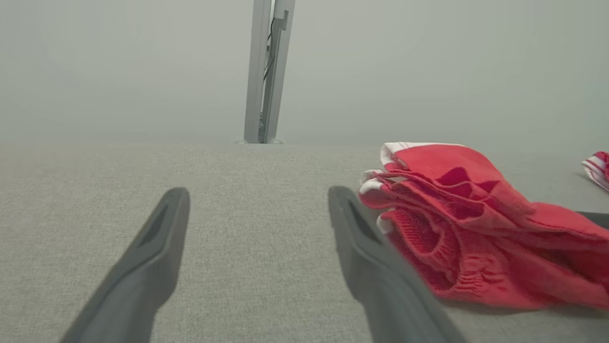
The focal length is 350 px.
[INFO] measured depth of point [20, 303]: 18.8cm.
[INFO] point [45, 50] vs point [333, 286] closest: Point [333, 286].
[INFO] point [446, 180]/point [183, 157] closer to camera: Point [446, 180].
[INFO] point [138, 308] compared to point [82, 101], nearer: Point [138, 308].
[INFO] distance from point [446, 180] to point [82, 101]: 63.7cm.
